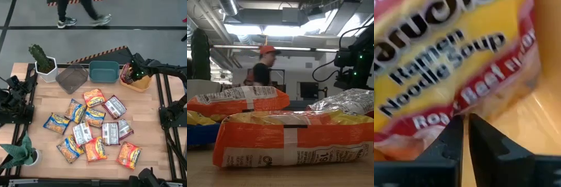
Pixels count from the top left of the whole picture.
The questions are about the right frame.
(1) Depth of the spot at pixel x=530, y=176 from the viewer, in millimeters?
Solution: Roughly 42 mm.
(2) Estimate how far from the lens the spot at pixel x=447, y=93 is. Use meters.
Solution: Estimated at 0.095 m.
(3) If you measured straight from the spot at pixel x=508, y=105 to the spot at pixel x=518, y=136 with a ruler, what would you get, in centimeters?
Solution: 2.8 cm
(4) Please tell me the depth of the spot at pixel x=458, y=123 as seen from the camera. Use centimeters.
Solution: About 9.0 cm from the camera.
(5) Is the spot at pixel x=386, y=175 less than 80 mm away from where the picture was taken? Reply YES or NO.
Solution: YES
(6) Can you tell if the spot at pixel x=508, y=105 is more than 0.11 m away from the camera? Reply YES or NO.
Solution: YES
